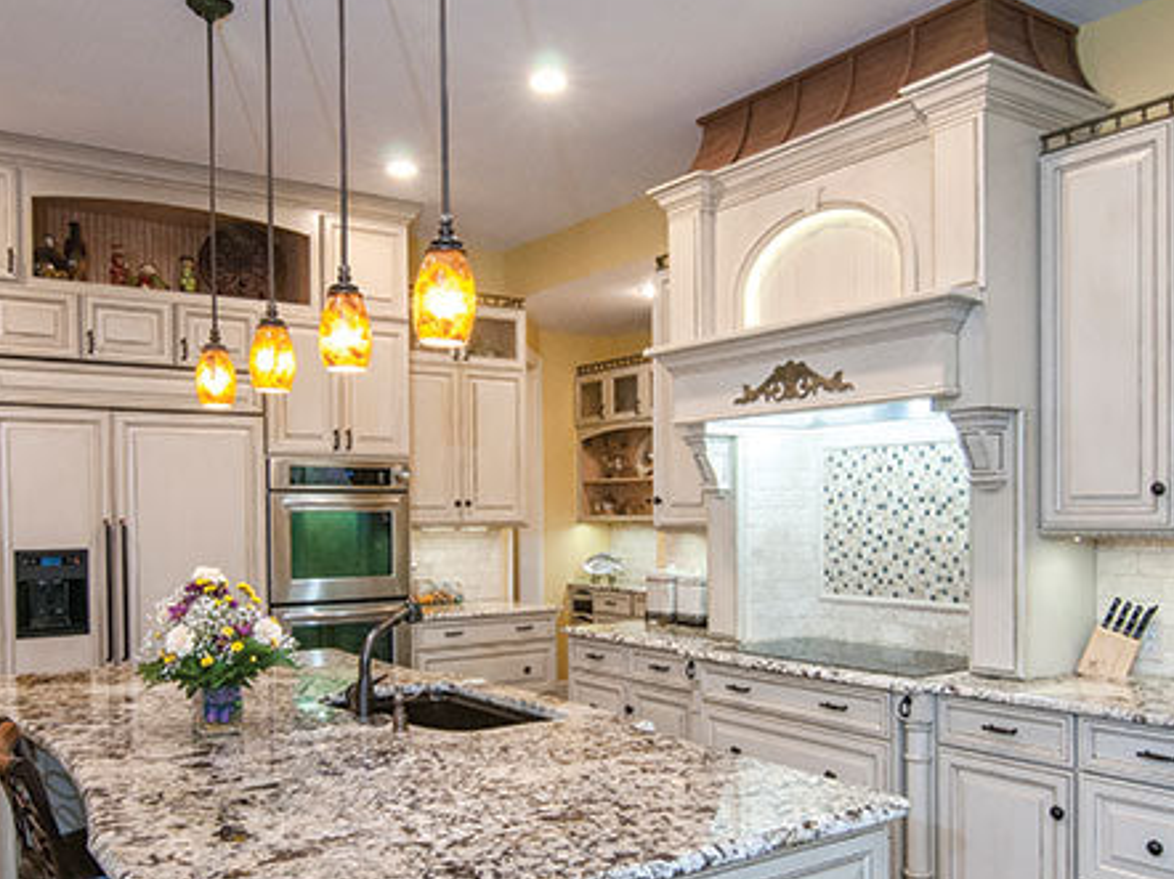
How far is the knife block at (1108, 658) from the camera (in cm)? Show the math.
Opposite edges: (1083, 650), (1135, 666)
True span ≈ 17.4 cm
Span in pixels = √((1135 − 1083)² + (666 − 650)²) = 54 px
Focal length ≈ 1020 px
Distance from the camera = focal length × true span / span in pixels = 1020 × 17.4 / 54 = 328.7 cm
